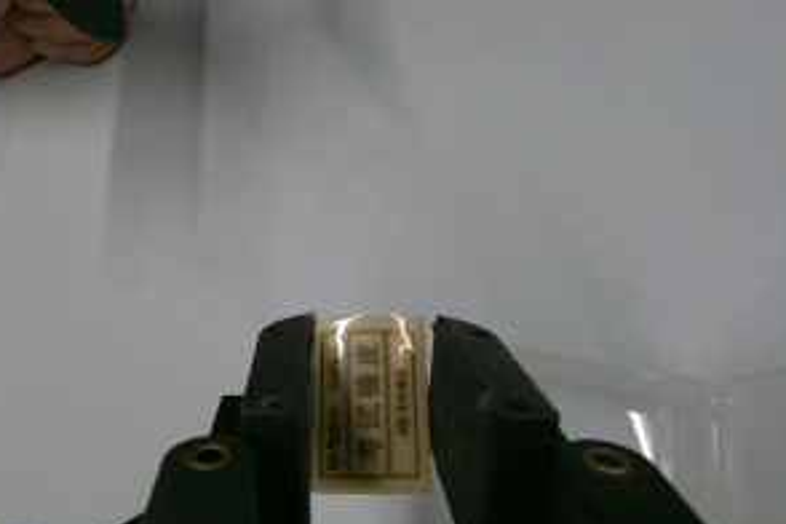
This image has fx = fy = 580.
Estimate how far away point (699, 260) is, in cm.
21.6
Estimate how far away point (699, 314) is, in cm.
20.7
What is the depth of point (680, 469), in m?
0.19
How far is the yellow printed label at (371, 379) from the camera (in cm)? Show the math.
Real span ≈ 2.6 cm
Edges: (371, 316), (371, 490)
Span in pixels = 490 - 316 = 174 px
Distance from the camera = focal length · real span / span in pixels = 580 · 2.6 / 174 = 8.7 cm
